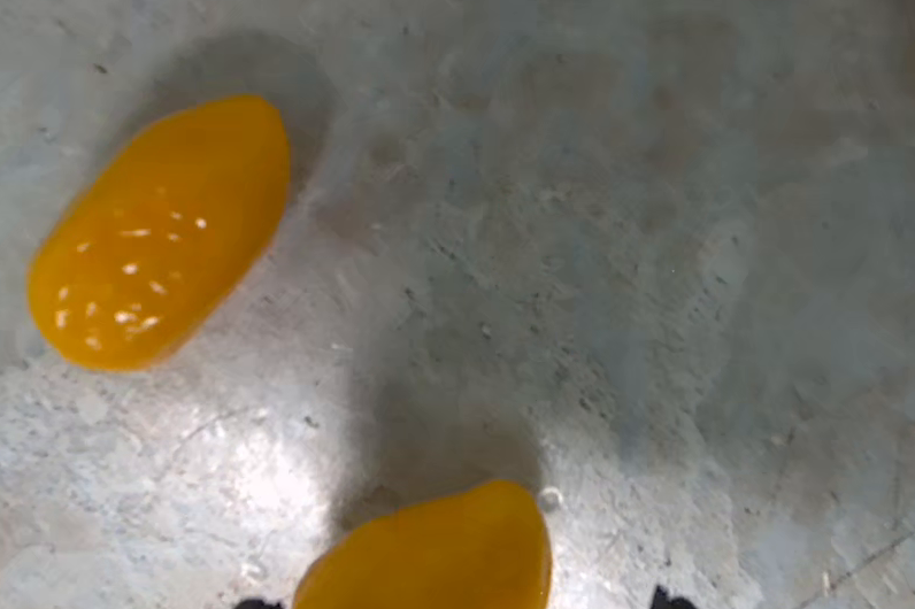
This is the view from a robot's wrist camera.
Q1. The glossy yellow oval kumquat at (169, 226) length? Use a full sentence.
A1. In real life, the glossy yellow oval kumquat at (169, 226) is about 38 mm long.

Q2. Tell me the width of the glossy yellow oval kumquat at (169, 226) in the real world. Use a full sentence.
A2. Width-wise, the glossy yellow oval kumquat at (169, 226) comes in at 20 mm.

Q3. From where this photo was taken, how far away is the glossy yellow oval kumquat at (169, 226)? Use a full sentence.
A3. The estimated depth of the glossy yellow oval kumquat at (169, 226) from the camera is 91 mm.

